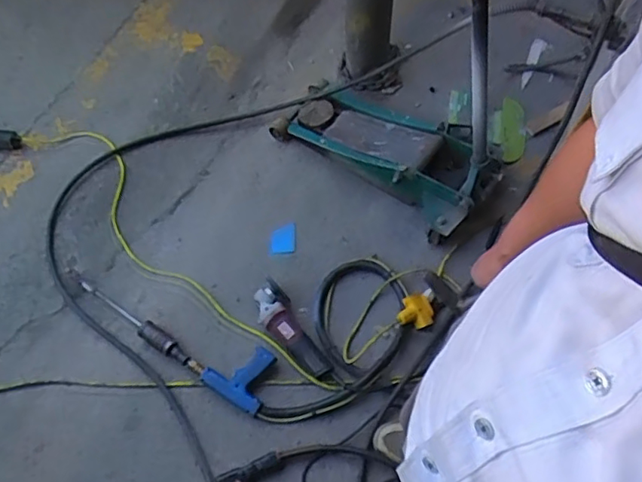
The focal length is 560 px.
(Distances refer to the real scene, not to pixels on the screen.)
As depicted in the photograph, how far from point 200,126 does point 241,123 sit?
0.127m

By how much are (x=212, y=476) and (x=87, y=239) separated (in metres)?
0.736

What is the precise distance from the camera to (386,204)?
159.4 cm

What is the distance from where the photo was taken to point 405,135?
1545 millimetres

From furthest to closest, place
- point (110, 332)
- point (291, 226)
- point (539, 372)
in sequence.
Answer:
point (291, 226) → point (110, 332) → point (539, 372)

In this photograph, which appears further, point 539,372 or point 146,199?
point 146,199

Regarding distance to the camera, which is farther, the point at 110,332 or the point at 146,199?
the point at 146,199

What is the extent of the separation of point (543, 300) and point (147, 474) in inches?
46.36

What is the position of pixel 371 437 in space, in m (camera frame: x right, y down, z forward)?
(0.113, 0.441, 1.267)

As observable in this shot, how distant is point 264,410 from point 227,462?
0.136 m

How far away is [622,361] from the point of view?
0.873ft

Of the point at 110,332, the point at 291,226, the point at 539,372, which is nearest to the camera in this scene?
the point at 539,372

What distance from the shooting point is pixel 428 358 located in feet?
4.435

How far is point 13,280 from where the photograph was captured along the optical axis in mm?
1491

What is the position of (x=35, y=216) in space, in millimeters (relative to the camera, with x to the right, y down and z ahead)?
(-791, -68, 1564)

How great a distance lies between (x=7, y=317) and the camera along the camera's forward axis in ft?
4.807

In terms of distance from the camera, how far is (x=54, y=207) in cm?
157.8

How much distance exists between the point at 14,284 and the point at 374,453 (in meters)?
1.020

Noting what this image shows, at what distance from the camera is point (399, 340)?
135.9 cm

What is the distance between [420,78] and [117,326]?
1.140 m

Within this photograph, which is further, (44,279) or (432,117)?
(432,117)

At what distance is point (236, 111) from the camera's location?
5.875 feet

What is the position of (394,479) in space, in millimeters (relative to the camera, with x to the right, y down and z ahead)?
(162, 526, 1245)
